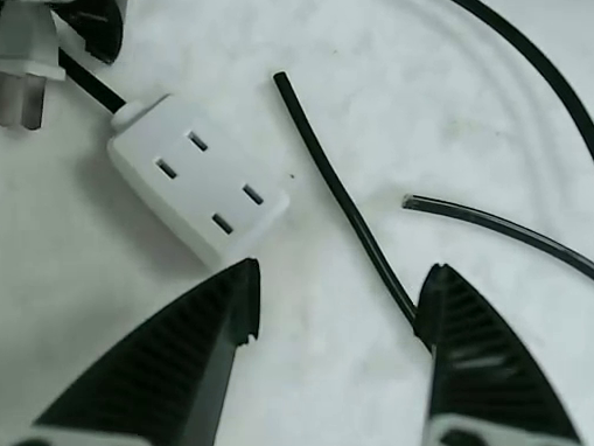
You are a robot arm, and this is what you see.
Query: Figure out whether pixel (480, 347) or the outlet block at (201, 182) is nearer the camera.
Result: pixel (480, 347)
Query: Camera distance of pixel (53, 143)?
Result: Around 16.5 cm.
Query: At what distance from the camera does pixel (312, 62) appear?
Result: It's roughly 18.8 cm from the lens.
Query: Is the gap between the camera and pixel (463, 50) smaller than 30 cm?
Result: yes
